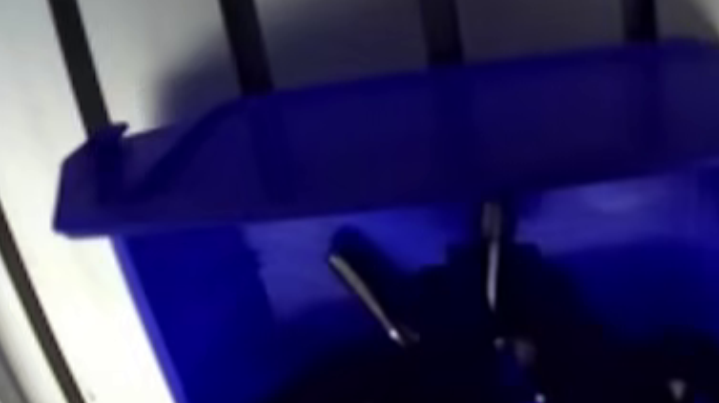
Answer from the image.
[request] How far apart are point x=449, y=169 and point x=529, y=233 in real space, point to point, in centimeters? A rough figure will do.
[reply] Roughly 8cm
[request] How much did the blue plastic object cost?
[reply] I can't tell its price from the photo.
[request] Less than 9cm from the camera: is that where the bin near x=700, y=199 is? Write 1 for yes and 0 for no.
[reply] 0
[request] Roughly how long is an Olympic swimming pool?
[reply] 50 metres
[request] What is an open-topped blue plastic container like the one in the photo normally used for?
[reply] Holding or storing small items
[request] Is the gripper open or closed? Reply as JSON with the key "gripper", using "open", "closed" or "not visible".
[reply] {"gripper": "not visible"}
